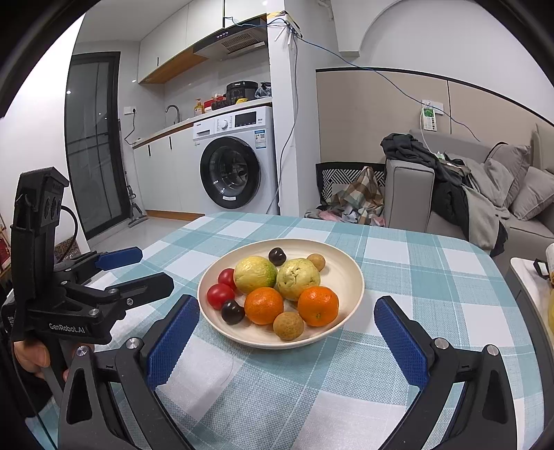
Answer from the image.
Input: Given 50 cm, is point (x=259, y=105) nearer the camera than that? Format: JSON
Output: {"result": false}
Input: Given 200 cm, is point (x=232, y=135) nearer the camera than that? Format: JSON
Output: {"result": true}
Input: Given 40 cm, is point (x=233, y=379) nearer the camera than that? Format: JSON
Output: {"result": true}
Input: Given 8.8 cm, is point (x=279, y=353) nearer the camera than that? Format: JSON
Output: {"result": false}
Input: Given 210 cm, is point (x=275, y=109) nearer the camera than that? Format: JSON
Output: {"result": true}
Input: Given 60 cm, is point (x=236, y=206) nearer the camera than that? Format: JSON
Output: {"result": false}
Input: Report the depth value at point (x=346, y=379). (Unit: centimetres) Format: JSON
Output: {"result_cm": 14.8}
